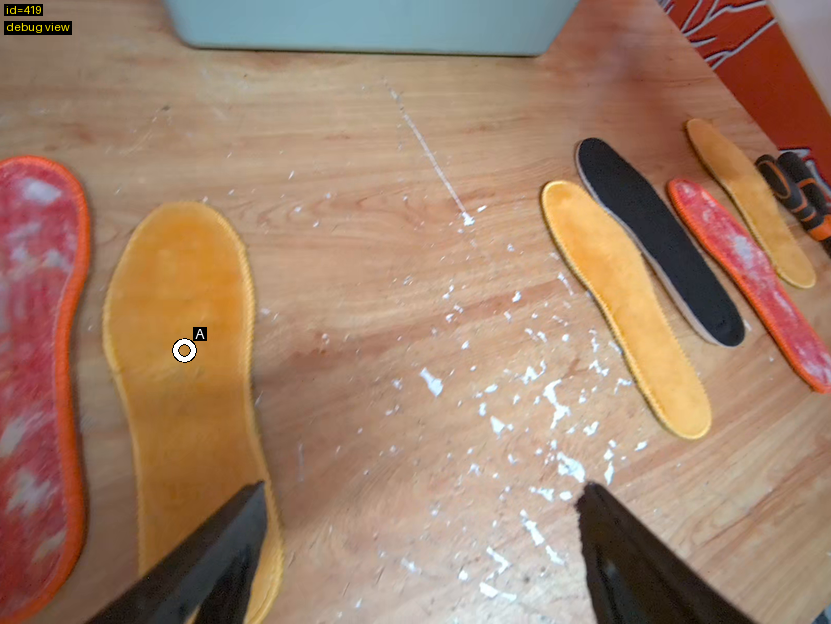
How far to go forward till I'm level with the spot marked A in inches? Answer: Approx. 4.4 inches
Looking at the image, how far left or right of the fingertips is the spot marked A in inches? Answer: 5.5 inches to the left
